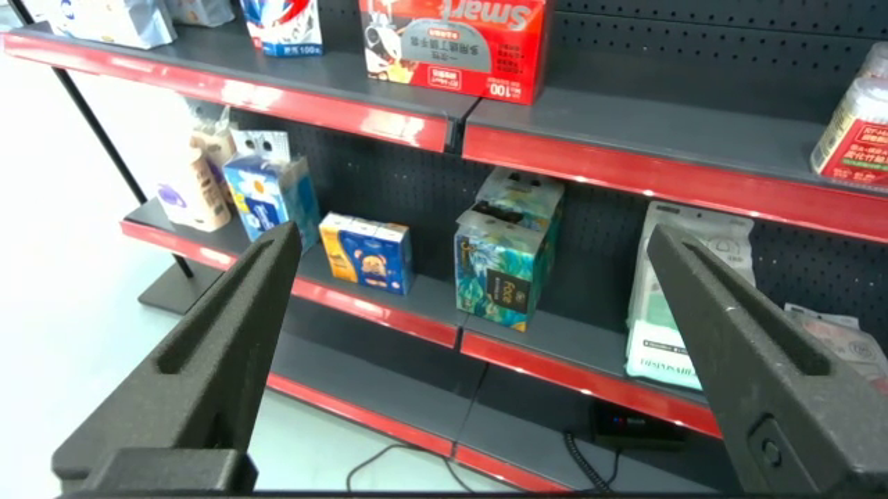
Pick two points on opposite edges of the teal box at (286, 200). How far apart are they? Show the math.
Physical size ≈ 15.0 cm
Edge pixels: (238, 213), (314, 193)
Size in pixels = √((314 − 238)² + (213 − 193)²) = 79 px
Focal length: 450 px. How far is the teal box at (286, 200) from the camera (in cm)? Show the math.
Depth = focal length × physical size / size in pixels = 450 × 15.0 / 79 = 85.4 cm
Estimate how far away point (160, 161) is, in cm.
88.2
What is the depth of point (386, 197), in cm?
103.0
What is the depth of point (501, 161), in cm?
52.8
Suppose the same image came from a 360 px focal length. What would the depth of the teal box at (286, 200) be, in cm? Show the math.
Depth = focal length × physical size / size in pixels = 360 × 15.0 / 79 = 68.4 cm
